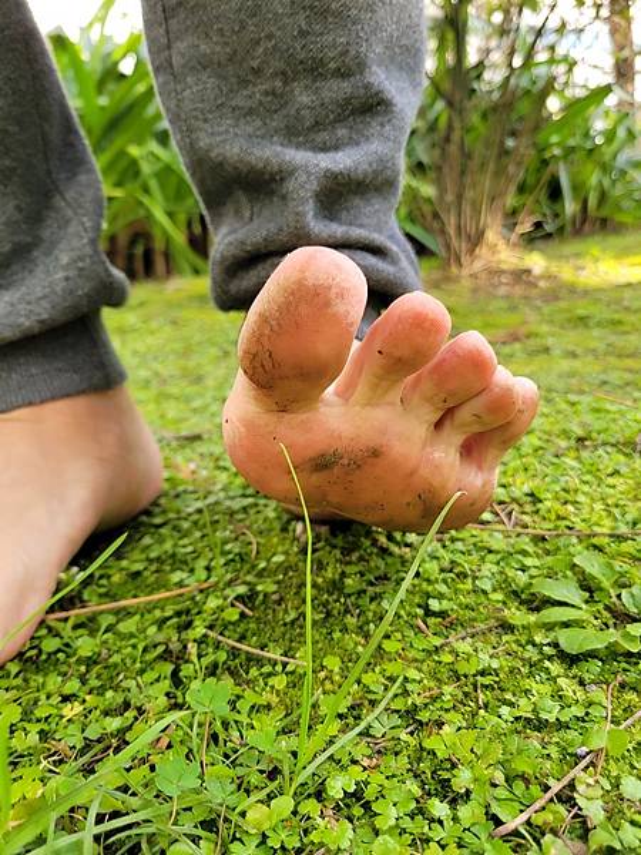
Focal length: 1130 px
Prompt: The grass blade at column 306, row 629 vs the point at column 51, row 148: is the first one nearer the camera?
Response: Yes.

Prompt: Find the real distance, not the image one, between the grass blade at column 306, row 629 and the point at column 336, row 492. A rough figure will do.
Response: Approximately 6 cm.

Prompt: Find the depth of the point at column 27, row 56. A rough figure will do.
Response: Approximately 46 cm.

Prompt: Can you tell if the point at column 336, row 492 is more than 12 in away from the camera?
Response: Yes.

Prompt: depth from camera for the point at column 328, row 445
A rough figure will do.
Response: Approximately 38 cm.

